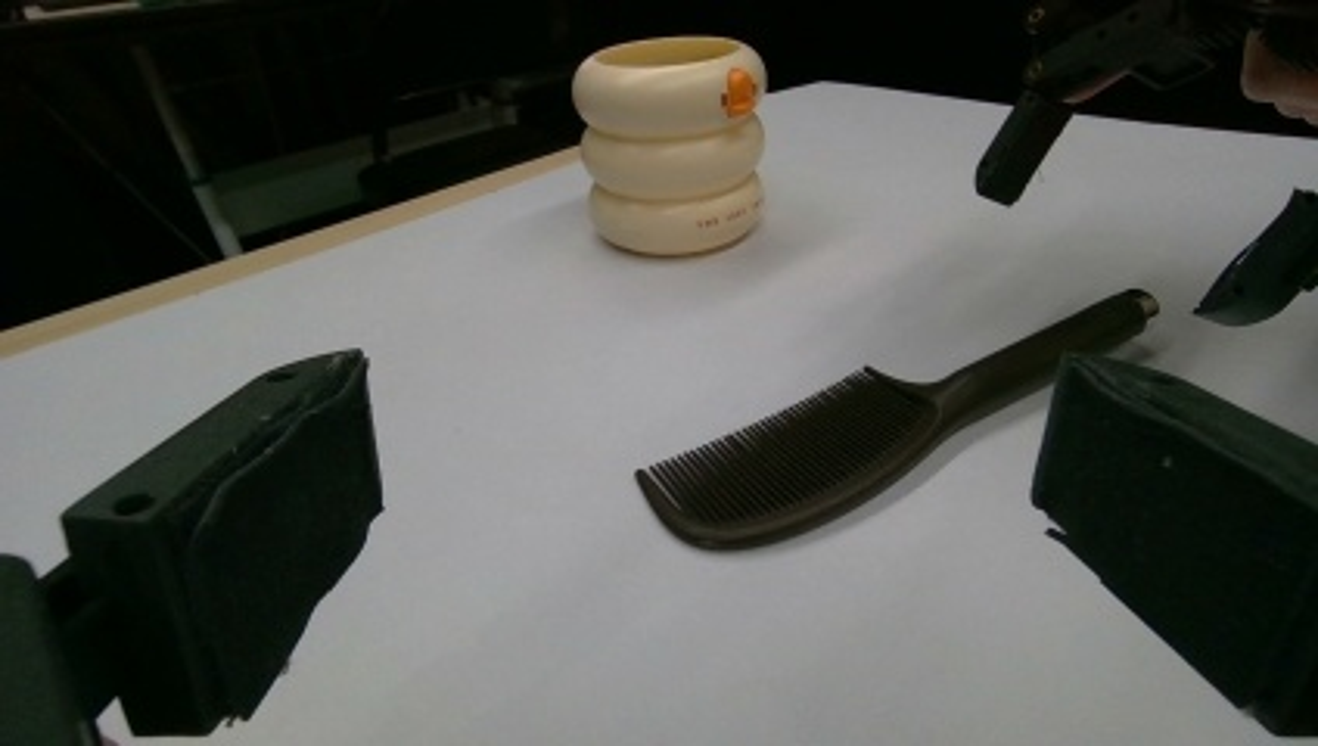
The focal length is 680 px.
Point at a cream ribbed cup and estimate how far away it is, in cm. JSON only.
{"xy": [666, 91], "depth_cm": 32.8}
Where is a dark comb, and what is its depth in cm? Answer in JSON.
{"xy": [747, 489], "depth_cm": 22.7}
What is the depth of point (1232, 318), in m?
0.20
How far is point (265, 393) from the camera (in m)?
0.07
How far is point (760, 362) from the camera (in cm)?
29.4
